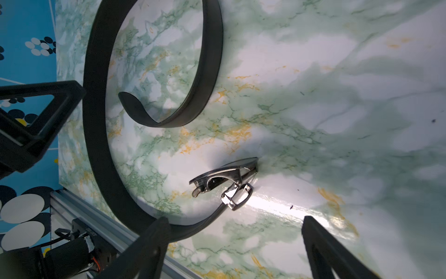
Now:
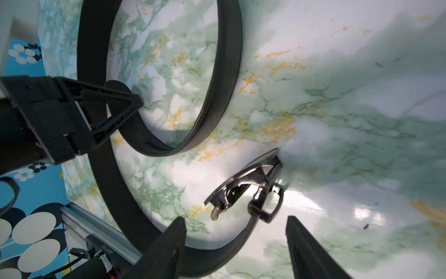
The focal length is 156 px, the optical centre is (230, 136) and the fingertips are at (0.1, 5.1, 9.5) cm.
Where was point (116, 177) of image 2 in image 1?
[109, 164]
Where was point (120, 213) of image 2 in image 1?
[111, 196]
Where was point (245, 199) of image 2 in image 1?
[219, 189]
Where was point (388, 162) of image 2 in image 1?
[305, 160]
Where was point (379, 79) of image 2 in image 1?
[302, 103]
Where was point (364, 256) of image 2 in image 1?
[290, 230]
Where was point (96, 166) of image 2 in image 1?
[92, 153]
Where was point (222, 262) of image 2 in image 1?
[188, 234]
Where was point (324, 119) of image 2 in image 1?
[269, 127]
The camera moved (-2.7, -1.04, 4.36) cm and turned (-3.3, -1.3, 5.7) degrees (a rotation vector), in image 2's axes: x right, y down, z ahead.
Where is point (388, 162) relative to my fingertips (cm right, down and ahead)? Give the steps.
Match in image 1: (305, 160)
Lens distortion: small
Without the rotation = (305, 160) rotated by (3.3, 1.3, -5.7) degrees = (311, 143)
Parallax in x = 311 − 388 = -77 px
Pixels from centre = 311 − 230 = 81 px
Depth = (focal length × move right − pixels from centre × move ahead) ÷ parallax = (156 × (-2.7) − 81 × 4.36) ÷ (-77) = (-421.2 − 353.16) ÷ (-77) = -774.36 ÷ (-77) = 10.1 cm
Right of the camera = (x − centre x) × depth ÷ focal length = (388 − 230) × 10.1 ÷ 156 = 10.2 cm
Down from the camera = (y − centre y) × depth ÷ focal length = (162 − 136) × 10.1 ÷ 156 = 1.7 cm
Offset = (right, down, depth) − fingertips = (10.2, 1.7, 10.1) − (0.1, 5.1, 9.5) = (10.1, -3.4, 0.6) cm
Would closing now pinch that exact spot? no
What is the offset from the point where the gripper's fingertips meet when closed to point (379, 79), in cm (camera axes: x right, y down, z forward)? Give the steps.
Match in image 1: (302, 103)
Lens distortion: small
Without the rotation = (302, 103) rotated by (3.3, 1.3, -5.7) degrees = (303, 86)
Parallax in x = 303 − 379 = -76 px
Pixels from centre = 303 − 230 = 73 px
Depth = (focal length × move right − pixels from centre × move ahead) ÷ parallax = (156 × (-2.7) − 73 × 4.36) ÷ (-76) = (-421.2 − 318.28) ÷ (-76) = -739.48 ÷ (-76) = 9.7 cm
Right of the camera ≈ 9.3 cm
Down from the camera ≈ -3.4 cm
Offset = (right, down, depth) − fingertips = (9.3, -3.4, 9.7) − (0.1, 5.1, 9.5) = (9.2, -8.5, 0.2) cm
Would closing now pinch that exact spot? no
